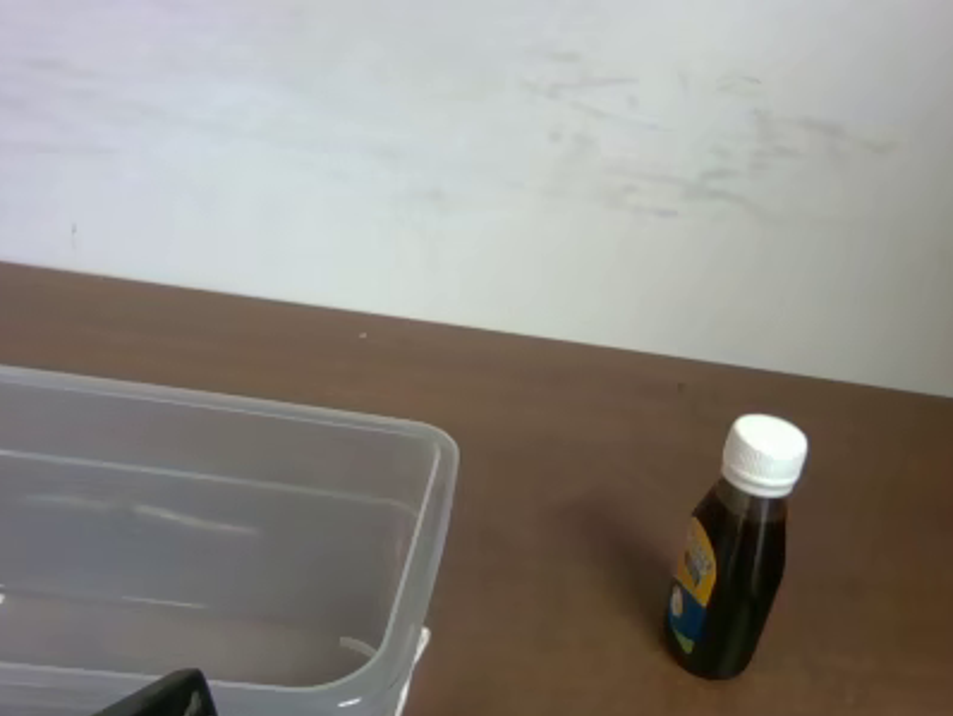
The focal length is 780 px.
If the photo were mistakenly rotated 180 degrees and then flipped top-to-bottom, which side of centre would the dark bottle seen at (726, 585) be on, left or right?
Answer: left
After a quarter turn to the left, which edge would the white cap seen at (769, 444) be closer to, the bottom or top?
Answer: top
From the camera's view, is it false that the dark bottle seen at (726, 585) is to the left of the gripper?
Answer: yes
